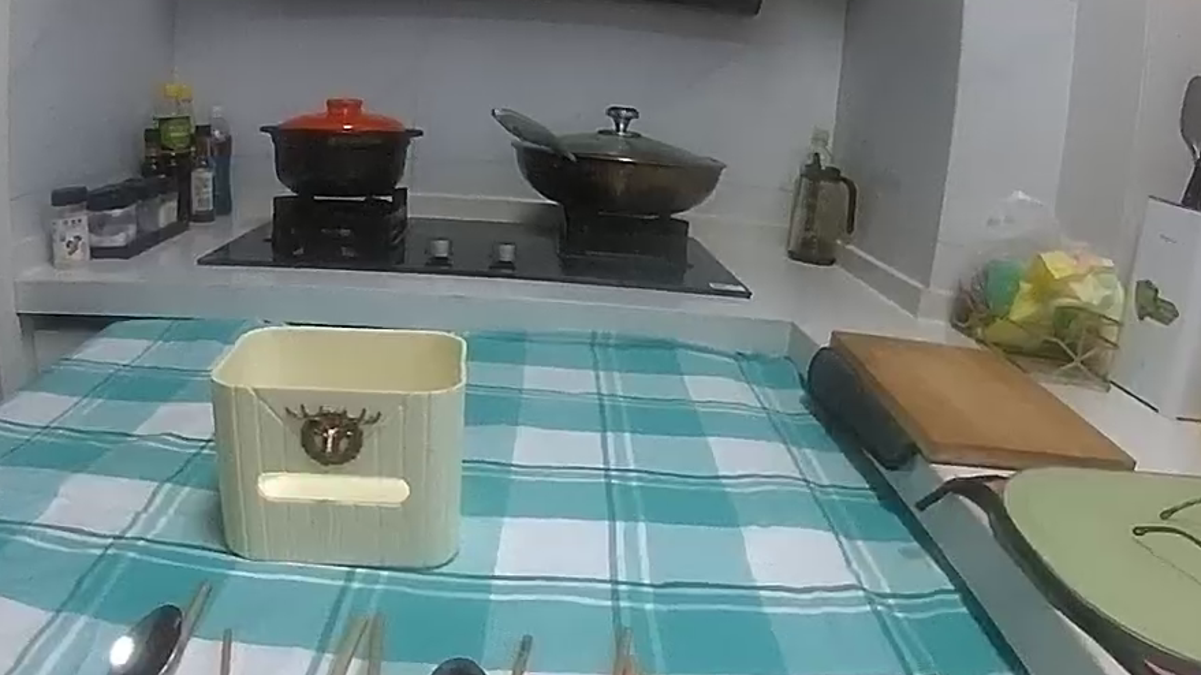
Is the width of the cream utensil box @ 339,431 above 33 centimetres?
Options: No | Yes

No

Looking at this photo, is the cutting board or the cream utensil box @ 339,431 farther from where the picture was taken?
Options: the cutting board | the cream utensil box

the cutting board

